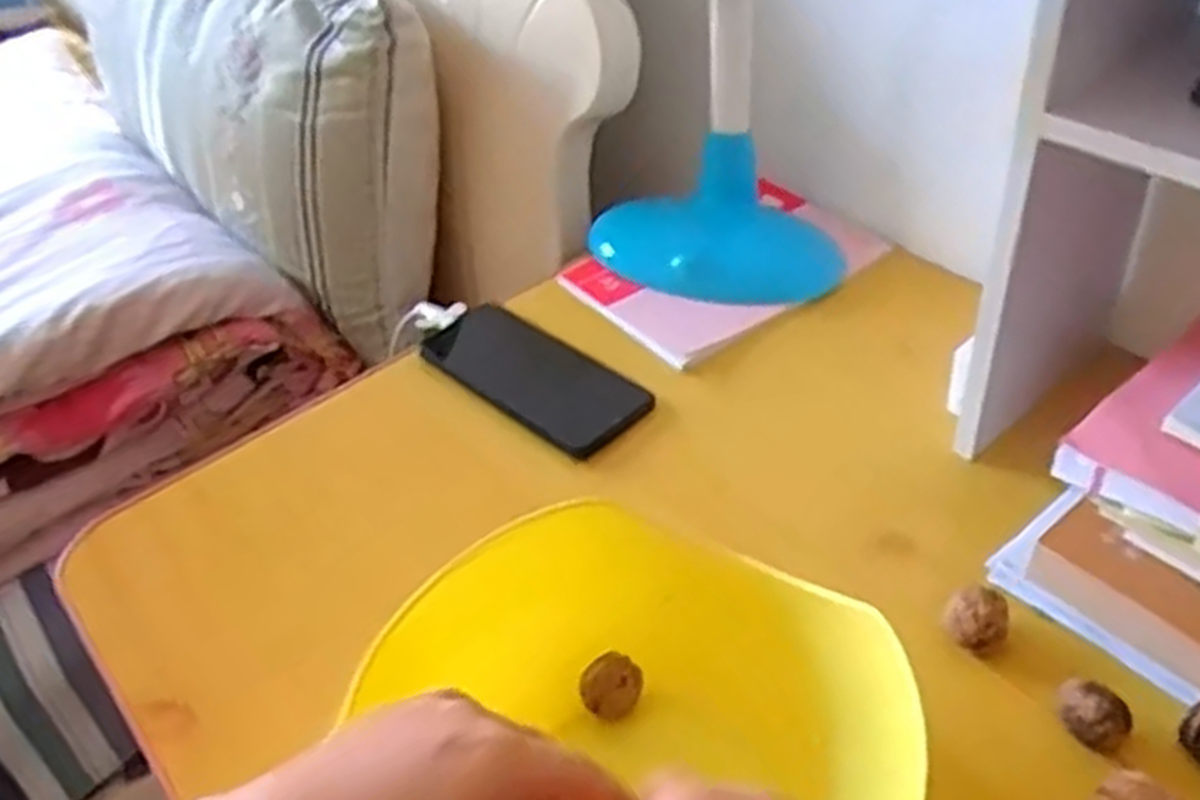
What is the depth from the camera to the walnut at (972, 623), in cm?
50.8
